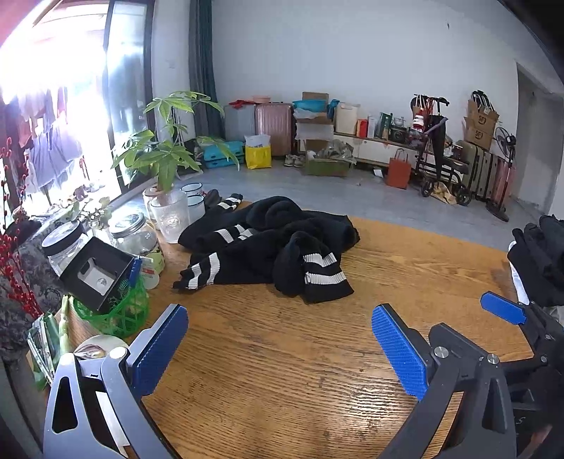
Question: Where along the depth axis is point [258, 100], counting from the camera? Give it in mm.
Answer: 2279 millimetres

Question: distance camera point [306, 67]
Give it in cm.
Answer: 195.8 centimetres

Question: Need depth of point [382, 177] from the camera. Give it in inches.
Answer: 80.8 inches

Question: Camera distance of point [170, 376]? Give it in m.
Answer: 0.224 metres

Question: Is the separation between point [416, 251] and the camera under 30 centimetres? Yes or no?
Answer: No

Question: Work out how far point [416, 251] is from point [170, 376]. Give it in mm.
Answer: 545 millimetres

